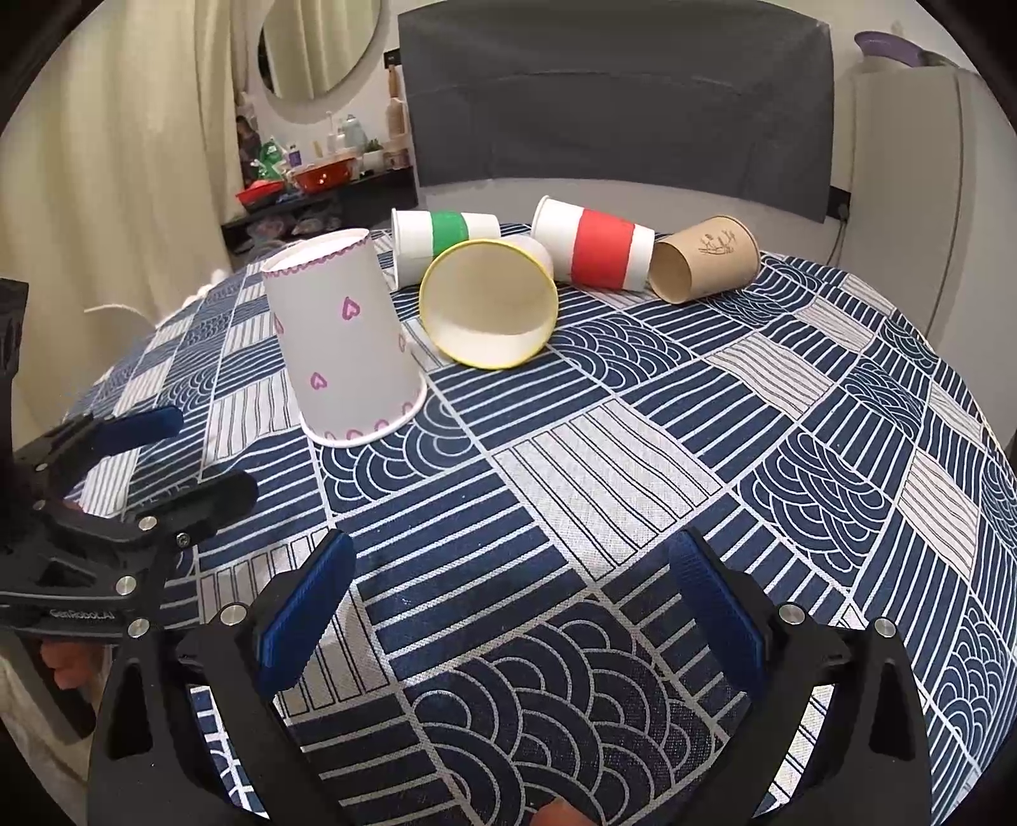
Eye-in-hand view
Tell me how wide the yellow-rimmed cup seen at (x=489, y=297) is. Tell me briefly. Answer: Somewhere near 7.4cm.
